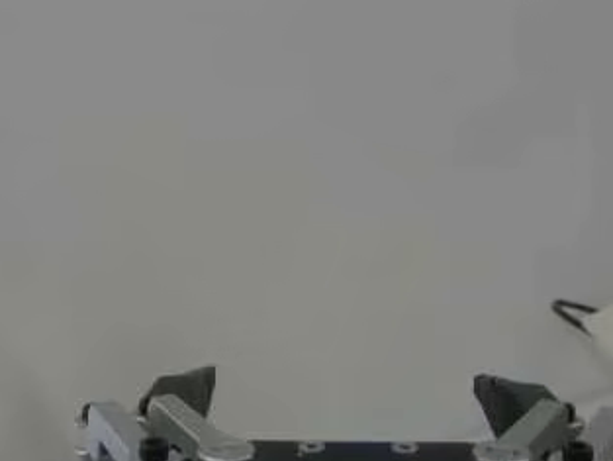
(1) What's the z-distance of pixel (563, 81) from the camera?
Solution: ~0.648 meters
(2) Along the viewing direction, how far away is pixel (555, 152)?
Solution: ~0.657 meters
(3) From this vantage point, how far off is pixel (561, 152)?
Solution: ~0.656 meters
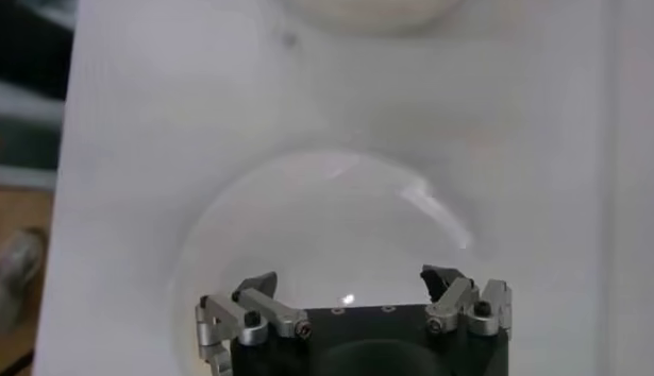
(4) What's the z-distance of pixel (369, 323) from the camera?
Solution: ~0.151 meters
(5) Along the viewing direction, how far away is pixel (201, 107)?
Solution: ~0.354 meters
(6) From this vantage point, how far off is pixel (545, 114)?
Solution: ~0.385 meters
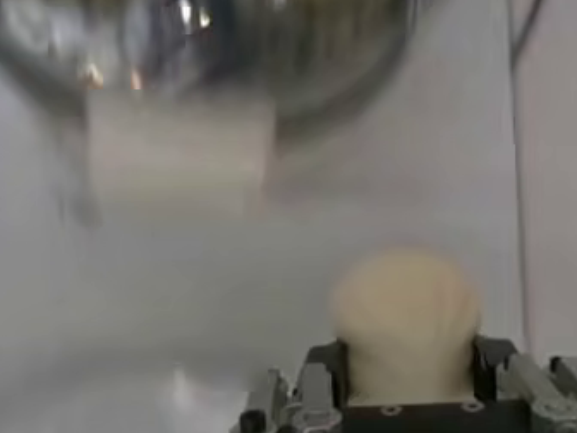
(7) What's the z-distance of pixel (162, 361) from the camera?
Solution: ~0.454 meters
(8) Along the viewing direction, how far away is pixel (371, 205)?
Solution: ~0.513 meters
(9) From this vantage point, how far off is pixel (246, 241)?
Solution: ~0.487 meters
